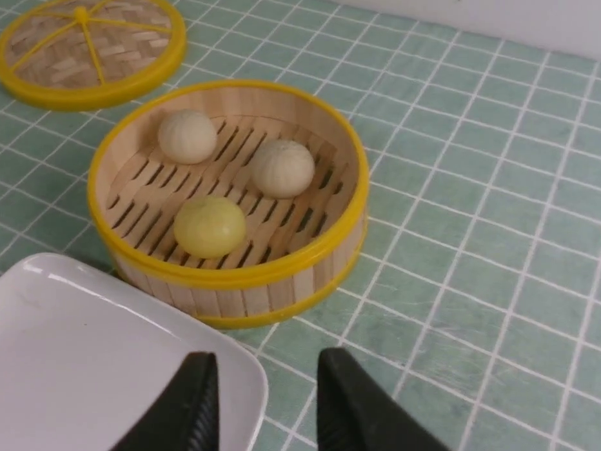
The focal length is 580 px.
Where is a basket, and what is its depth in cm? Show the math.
Pixel: (247, 289)
Edges: (89, 204), (365, 204)
Size in the image = 365 - 89 = 276 px
Actual size: about 20.9 cm
Depth = focal length * actual size / size in the image = 580 * 20.9 / 276 = 43.9 cm
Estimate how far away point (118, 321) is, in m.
0.444
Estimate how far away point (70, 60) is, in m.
0.642
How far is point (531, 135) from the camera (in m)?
0.550
